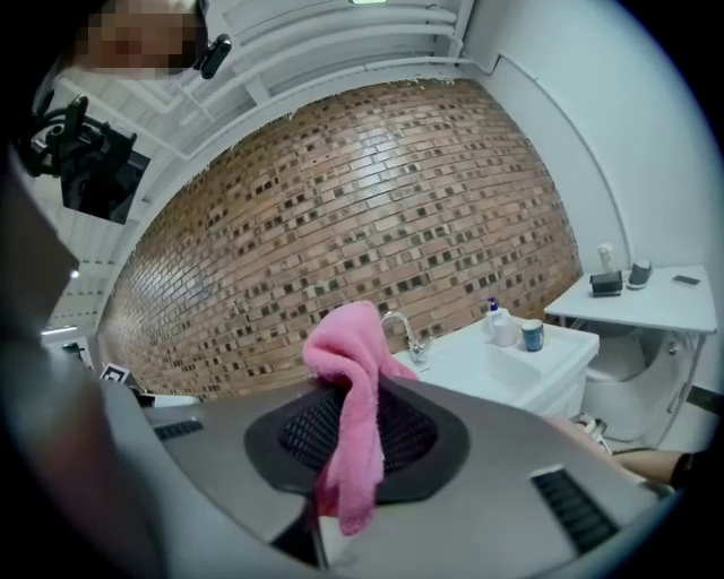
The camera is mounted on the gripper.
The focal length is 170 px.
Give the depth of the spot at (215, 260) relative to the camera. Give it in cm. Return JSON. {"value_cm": 85.1}
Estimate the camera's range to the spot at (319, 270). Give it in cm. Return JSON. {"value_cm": 80.0}
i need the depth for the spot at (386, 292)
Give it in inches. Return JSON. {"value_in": 30.7}
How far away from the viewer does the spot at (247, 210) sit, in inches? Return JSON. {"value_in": 32.7}
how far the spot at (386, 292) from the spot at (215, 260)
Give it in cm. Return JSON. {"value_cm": 102.7}
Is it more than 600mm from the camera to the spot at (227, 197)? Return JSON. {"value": true}
